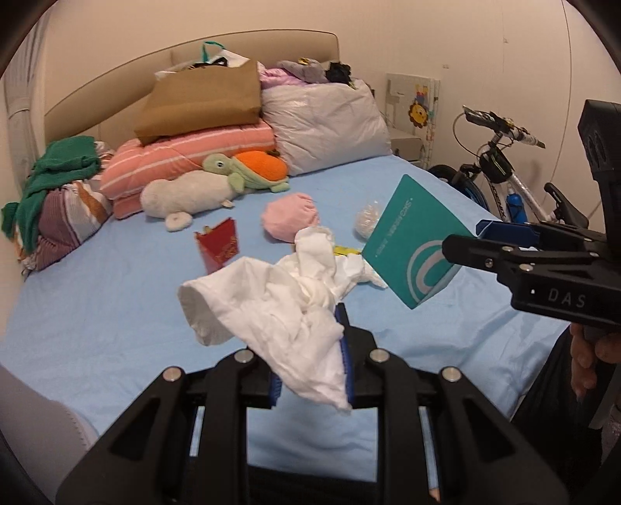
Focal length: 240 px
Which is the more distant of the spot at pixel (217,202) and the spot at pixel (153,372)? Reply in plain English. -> The spot at pixel (217,202), it's more distant.
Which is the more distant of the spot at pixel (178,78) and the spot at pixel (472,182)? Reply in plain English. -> The spot at pixel (472,182), it's more distant.
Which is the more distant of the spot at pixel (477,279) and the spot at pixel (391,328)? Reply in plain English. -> The spot at pixel (477,279), it's more distant.
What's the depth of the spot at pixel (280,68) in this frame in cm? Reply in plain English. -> Roughly 72.7 centimetres from the viewpoint.
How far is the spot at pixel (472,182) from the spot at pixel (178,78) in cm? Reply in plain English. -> Somewhere around 127.5 centimetres.
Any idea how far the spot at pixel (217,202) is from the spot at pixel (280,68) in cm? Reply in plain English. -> About 61.5 centimetres.
